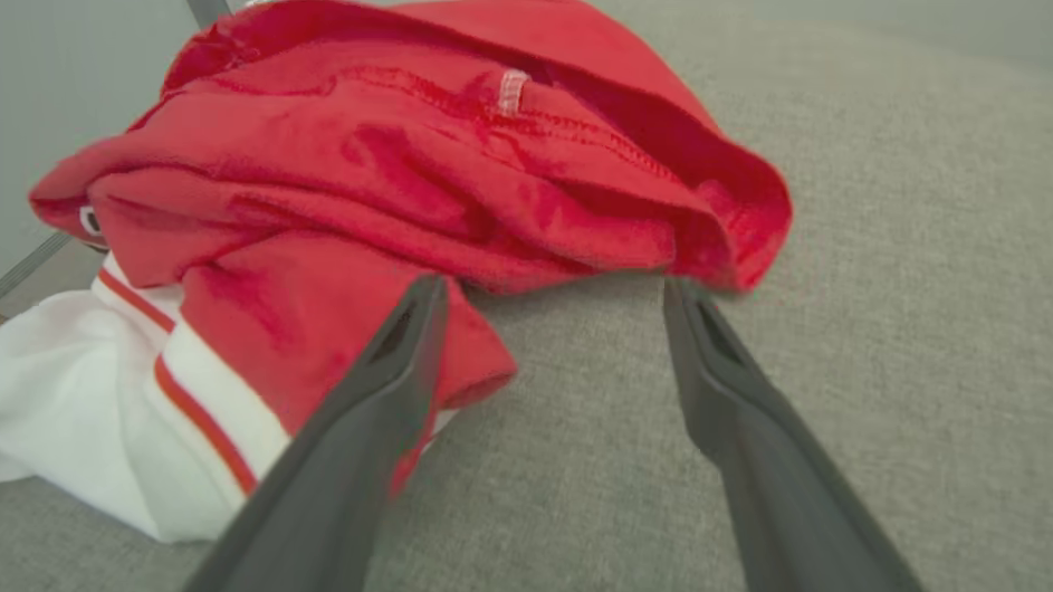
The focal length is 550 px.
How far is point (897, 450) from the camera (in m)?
0.130
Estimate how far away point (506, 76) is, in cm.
15.0
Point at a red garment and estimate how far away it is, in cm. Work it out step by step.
Location: (462, 137)
Endpoints: (123, 269), (686, 88)
Apparent size = √((686 − 123)² + (269 − 88)²) = 591 px
Real size ≈ 17.2 cm
Depth = focal length × real size ÷ apparent size = 550 × 17.2 ÷ 591 = 16.0 cm
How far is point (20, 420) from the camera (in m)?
0.130
